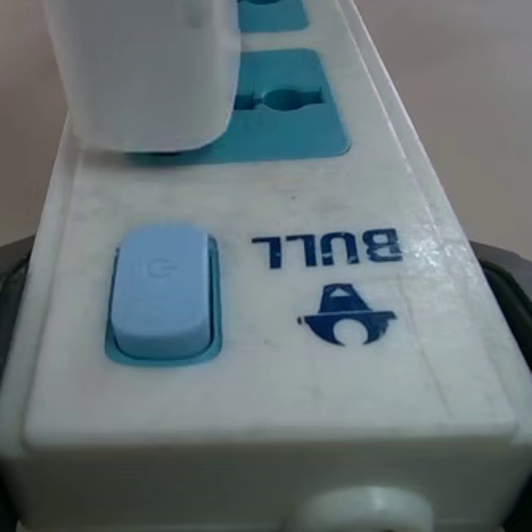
Tell me the width of the pale blue switch in the real world. (in centimeters) Roughly is fine.
1 centimetre
